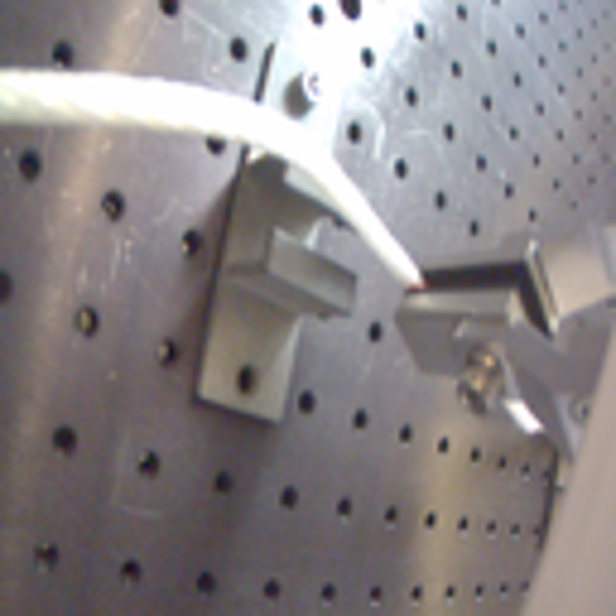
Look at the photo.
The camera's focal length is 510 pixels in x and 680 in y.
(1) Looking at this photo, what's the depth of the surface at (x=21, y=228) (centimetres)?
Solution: 12 centimetres
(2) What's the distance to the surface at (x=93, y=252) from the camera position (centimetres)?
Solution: 13 centimetres
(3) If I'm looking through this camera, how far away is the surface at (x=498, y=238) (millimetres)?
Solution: 235 millimetres
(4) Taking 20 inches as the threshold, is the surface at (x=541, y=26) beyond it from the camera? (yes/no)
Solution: No
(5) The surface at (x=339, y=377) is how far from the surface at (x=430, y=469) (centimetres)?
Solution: 6 centimetres
